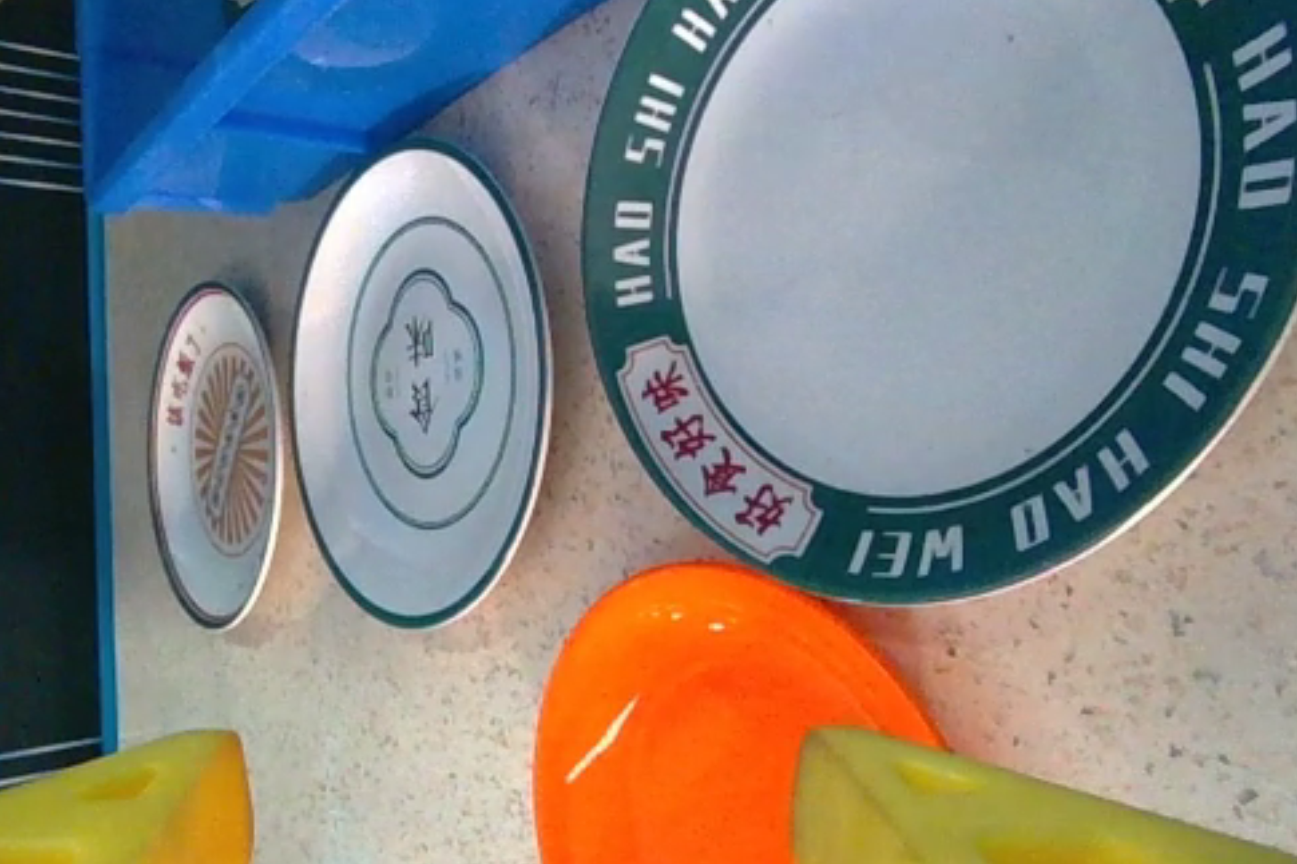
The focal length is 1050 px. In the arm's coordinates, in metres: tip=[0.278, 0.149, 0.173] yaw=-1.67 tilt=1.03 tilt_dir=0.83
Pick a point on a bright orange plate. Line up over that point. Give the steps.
Bright orange plate: at (688, 811)
Going straight down, the gripper lands at: (1232, 620)
Gap right in the picture ~ -0.135 m
Gap up in the picture ~ -0.066 m
Picture right, in the arm's axes = (cos(yaw), sin(yaw)) = (cos(-1.67), sin(-1.67)) = (-0.099, -0.995)
Picture up, in the arm's axes = (-sin(yaw), cos(yaw)) = (0.995, -0.099)
Move = gap right * picture right + gap up * picture up = -0.135 * (-0.099, -0.995) + (-0.066) * (0.995, -0.099) = (-0.052, 0.141) m
Goal = tip + move = (0.278, 0.149) + (-0.052, 0.141) = (0.226, 0.290) m
Distance to move = sqrt((-0.052)**2 + 0.141**2) = 0.150 m
Lined up before moving (within 0.02 m)? 0.150 >= 0.02, so no
